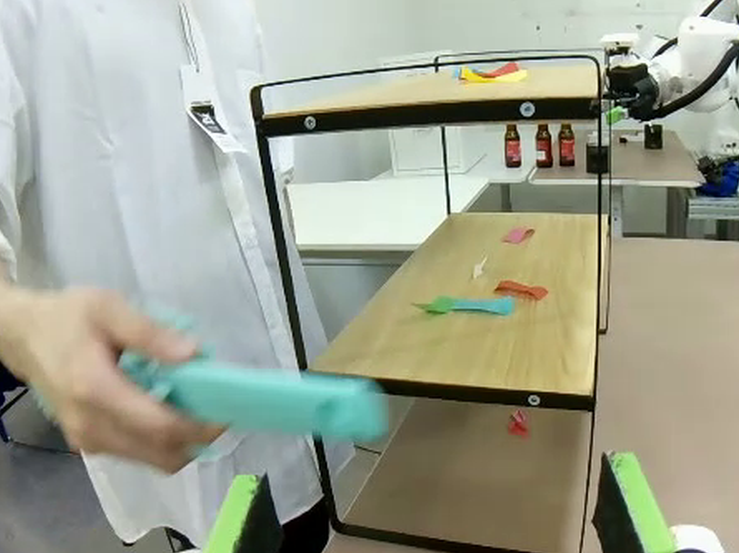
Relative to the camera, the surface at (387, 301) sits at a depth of 520 mm.
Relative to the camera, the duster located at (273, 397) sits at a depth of 278 mm.
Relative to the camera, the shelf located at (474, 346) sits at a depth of 424 mm.
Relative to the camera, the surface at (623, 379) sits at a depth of 631 mm.
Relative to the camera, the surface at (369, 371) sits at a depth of 410 mm.
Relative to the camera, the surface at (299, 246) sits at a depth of 1278 mm.
